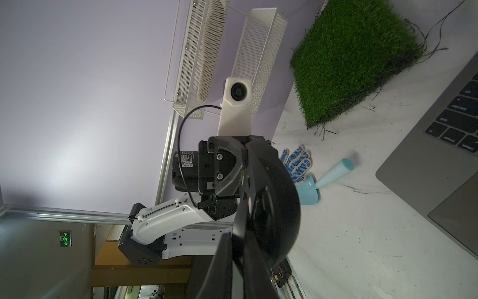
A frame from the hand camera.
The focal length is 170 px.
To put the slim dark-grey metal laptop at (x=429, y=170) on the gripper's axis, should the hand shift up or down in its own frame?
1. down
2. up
1.

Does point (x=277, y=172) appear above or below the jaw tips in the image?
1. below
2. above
2.

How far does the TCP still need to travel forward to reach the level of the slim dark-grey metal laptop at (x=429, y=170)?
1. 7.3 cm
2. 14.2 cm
2.

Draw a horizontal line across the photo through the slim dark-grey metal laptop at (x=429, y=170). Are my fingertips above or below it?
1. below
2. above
1.

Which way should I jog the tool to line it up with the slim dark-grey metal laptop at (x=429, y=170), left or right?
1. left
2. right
2.

